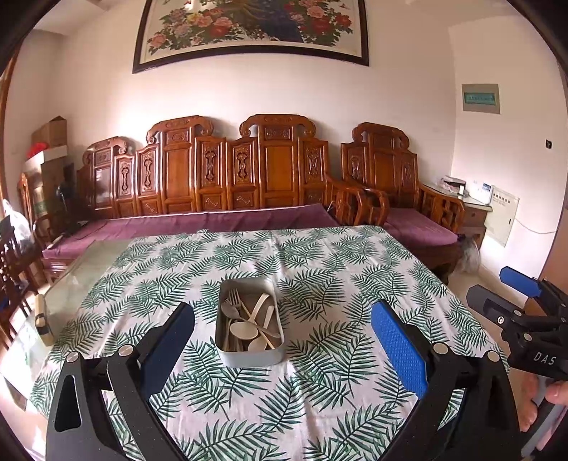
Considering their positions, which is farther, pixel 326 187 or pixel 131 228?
pixel 326 187

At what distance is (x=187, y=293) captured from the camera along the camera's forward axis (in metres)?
0.513

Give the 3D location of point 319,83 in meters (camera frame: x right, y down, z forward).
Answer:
(0.254, -1.061, 1.316)

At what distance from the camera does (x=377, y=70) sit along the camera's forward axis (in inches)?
50.46

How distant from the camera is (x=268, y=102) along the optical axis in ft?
4.400

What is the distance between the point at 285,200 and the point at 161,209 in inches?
35.05

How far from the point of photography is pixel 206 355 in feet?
1.151

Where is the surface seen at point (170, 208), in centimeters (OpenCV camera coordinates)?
(-79.6, -15.9, 139.7)

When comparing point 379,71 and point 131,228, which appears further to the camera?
point 379,71

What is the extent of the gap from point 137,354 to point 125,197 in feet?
5.661

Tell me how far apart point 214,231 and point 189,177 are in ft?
1.742

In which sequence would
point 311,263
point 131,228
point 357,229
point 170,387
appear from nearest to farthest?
point 170,387
point 311,263
point 357,229
point 131,228

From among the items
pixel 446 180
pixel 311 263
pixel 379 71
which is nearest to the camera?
pixel 311 263

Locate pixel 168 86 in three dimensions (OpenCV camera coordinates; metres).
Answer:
(-0.830, -1.056, 1.179)

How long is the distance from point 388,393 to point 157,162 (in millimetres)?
1695

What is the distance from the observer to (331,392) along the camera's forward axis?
0.949 feet

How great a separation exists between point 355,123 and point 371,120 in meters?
0.144

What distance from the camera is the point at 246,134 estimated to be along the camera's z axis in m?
1.374

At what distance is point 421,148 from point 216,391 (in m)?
2.068

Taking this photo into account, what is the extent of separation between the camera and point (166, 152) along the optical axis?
51.95 inches

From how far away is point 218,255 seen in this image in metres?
0.689

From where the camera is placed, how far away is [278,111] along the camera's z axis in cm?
137.4

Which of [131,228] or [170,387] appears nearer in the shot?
[170,387]
